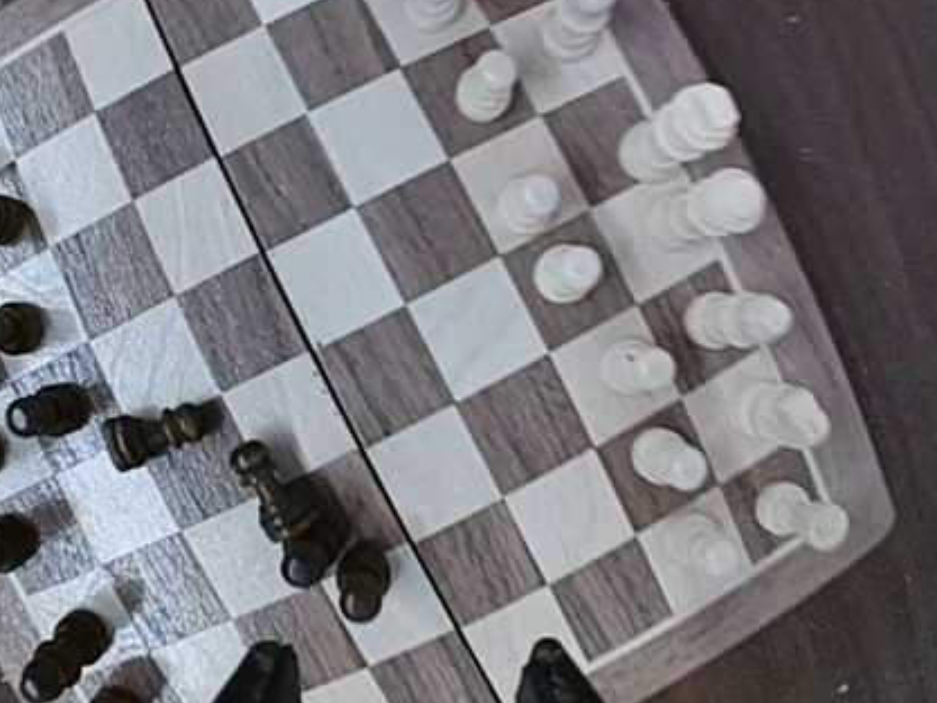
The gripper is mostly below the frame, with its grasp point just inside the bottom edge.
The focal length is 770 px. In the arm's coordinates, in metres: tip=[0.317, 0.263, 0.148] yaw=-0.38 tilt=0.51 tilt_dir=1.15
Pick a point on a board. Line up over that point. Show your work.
Board: at (239, 149)
Where the gripper would land: (395, 500)
Offset right in the image: about -0.043 m
Offset up in the image: about 0.099 m
Image right, in the arm's axes = (cos(yaw), sin(yaw)) = (cos(-0.38), sin(-0.38)) = (0.929, -0.371)
Image up, in the arm's axes = (-sin(yaw), cos(yaw)) = (0.371, 0.929)
Move = offset right * image right + offset up * image up = -0.043 * (0.929, -0.371) + 0.099 * (0.371, 0.929) = (-0.003, 0.108) m
Target = tip + move = (0.317, 0.263) + (-0.003, 0.108) = (0.314, 0.371) m
Distance to move = sqrt((-0.003)^2 + 0.108^2) = 0.108 m
Lined up before the move (within 0.02 m)? 0.108 >= 0.02, so no
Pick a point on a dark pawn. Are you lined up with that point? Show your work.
Dark pawn: at (79, 641)
Where the gripper would land: (395, 500)
Offset right in the image: about -0.092 m
Offset up in the image: about -0.043 m
Image right, in the arm's axes = (cos(yaw), sin(yaw)) = (cos(-0.38), sin(-0.38)) = (0.929, -0.371)
Image up, in the arm's axes = (-sin(yaw), cos(yaw)) = (0.371, 0.929)
Move = offset right * image right + offset up * image up = -0.092 * (0.929, -0.371) + (-0.043) * (0.371, 0.929) = (-0.101, -0.006) m
Target = tip + move = (0.317, 0.263) + (-0.101, -0.006) = (0.216, 0.257) m
Distance to move = sqrt((-0.101)^2 + (-0.006)^2) = 0.101 m
Lined up (within 0.02 m)? 0.101 >= 0.02, so no
